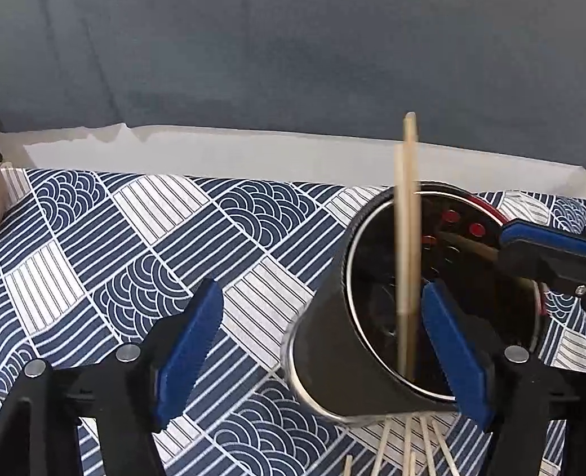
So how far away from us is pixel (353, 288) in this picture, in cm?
Somewhere near 12.9 centimetres.
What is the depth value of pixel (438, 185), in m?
Roughly 0.157 metres.
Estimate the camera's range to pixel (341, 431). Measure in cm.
Maybe 23.9 centimetres.
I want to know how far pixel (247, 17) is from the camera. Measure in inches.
It's 9.8 inches away.
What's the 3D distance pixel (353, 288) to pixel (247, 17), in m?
Estimated: 0.244 metres.
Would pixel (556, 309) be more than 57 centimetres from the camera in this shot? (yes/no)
No.
